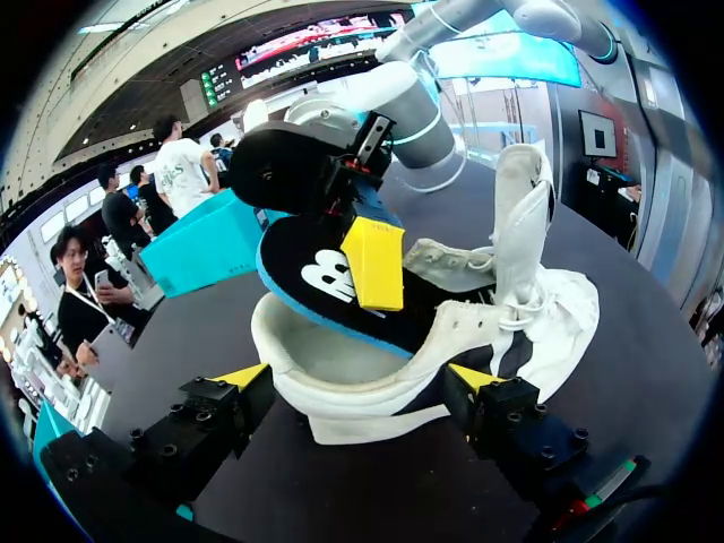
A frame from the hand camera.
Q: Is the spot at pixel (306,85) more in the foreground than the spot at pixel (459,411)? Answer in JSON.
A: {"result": false}
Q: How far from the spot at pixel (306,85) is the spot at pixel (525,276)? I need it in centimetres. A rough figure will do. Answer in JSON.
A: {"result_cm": 674}
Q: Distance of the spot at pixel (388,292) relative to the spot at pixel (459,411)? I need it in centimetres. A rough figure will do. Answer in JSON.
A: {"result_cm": 6}
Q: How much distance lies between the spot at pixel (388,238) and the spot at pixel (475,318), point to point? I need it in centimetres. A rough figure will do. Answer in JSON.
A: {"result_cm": 6}
